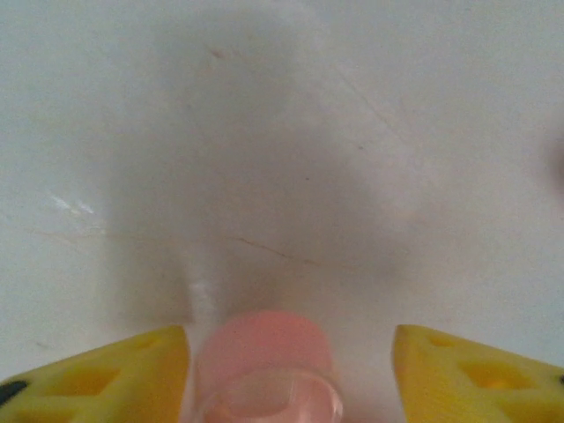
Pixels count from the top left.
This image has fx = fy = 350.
Can you tell how far the point at (x=400, y=144) is from the camera (m)? Roughly is fine.
0.09 m
Measure the point at (x=333, y=406) to the point at (x=25, y=339), straight line. Measure in m. Roughly is fine.
0.10 m
Tell me the distance from the viewpoint to the point at (x=41, y=375). Measure in m. Roughly is fine.
0.07 m
I want the one farther from the camera, the point at (x=140, y=53) or the point at (x=404, y=280).
the point at (x=404, y=280)
